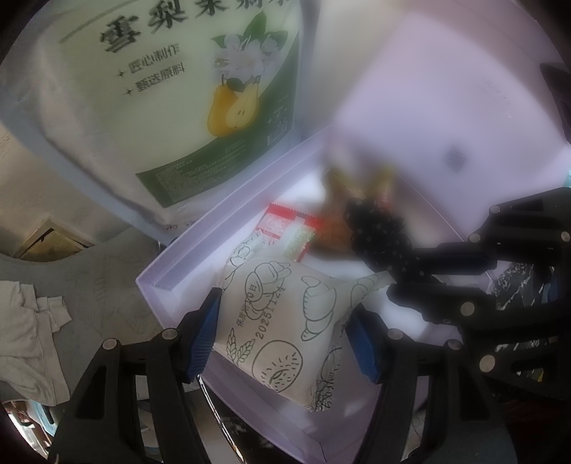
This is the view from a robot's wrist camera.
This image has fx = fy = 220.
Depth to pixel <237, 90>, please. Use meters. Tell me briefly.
About 0.122 m.
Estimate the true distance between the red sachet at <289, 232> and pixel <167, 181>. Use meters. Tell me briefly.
Looks like 0.119 m.
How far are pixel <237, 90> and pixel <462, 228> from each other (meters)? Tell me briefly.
Around 0.229 m.
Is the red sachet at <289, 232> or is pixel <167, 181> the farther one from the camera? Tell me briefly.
The red sachet at <289, 232>.
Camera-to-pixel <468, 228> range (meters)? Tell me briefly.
I'd estimate 0.161 m.
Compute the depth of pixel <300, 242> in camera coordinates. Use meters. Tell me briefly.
Its depth is about 0.205 m.
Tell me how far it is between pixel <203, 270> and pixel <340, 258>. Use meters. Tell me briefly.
roughly 0.139 m
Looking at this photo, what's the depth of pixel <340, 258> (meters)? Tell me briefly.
0.219 m.
